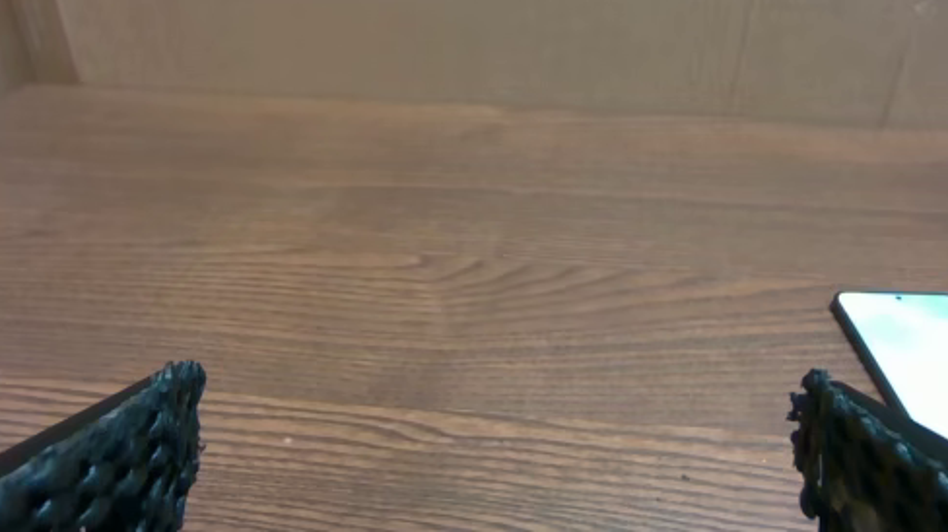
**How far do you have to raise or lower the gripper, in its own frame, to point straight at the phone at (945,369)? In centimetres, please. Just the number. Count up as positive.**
-15.1

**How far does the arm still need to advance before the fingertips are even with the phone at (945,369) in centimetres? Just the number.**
17.2

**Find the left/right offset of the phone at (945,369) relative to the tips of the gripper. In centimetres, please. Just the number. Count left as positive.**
-22.3

